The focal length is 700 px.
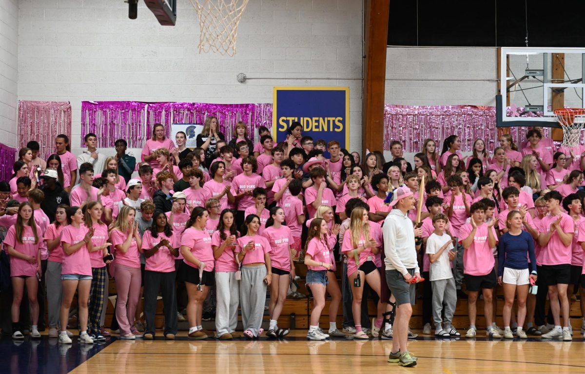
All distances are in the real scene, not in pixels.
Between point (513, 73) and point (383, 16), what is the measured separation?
3.61 m

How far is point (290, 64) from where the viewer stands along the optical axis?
14.8 meters

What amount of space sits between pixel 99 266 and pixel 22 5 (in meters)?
7.98

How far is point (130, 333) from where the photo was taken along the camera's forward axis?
29.2 feet

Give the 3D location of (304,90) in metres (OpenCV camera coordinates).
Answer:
(0.26, -2.01, 14.65)

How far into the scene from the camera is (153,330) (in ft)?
29.7

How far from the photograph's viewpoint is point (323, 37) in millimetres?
14773

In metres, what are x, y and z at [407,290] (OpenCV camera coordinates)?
(1.15, 1.03, 7.00)

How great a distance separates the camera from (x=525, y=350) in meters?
8.19

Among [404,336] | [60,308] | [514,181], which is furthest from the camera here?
[514,181]

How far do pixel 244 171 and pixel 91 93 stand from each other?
5024 millimetres

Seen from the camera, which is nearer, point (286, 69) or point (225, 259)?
point (225, 259)

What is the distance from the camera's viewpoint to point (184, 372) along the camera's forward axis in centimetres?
666

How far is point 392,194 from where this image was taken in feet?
24.4

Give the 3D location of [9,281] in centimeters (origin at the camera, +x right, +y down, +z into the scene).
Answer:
(-359, 120, 888)

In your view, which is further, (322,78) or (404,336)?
(322,78)

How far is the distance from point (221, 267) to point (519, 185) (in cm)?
494

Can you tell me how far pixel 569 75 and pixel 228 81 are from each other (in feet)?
22.6

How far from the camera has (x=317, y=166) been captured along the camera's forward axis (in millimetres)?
10875

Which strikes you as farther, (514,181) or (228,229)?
(514,181)

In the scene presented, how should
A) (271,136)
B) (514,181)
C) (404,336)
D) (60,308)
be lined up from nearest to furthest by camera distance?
(404,336) < (60,308) < (514,181) < (271,136)

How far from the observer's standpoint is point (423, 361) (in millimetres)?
7270

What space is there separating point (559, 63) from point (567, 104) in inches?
33.0
